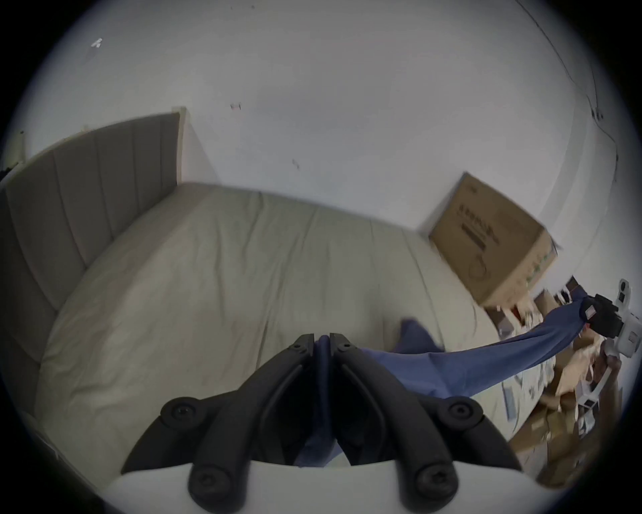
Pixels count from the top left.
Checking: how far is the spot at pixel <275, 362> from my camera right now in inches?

3.1

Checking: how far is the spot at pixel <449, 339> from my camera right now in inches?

18.1

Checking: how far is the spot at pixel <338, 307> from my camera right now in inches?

17.7

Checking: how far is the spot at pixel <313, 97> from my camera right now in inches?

23.9

